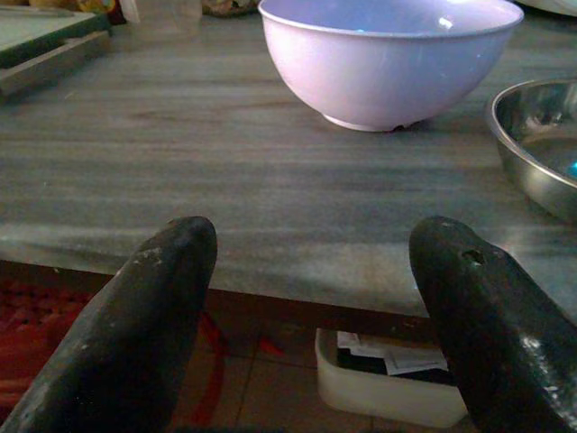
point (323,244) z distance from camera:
14.9 cm.
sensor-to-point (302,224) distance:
15.7 cm.
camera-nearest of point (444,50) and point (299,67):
Point (444,50).
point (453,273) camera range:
7.8 cm.
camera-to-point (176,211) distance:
16.3 cm.
